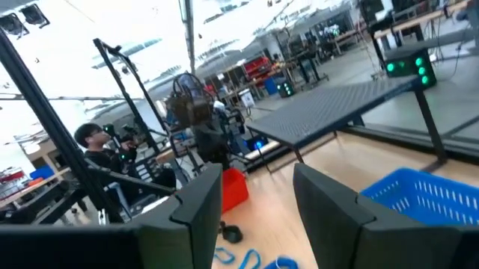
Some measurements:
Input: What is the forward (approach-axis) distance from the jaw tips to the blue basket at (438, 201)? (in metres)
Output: 0.159
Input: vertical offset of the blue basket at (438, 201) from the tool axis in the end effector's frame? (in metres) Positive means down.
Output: 0.132
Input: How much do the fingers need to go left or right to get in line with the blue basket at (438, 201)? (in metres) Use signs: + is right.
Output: 0.240
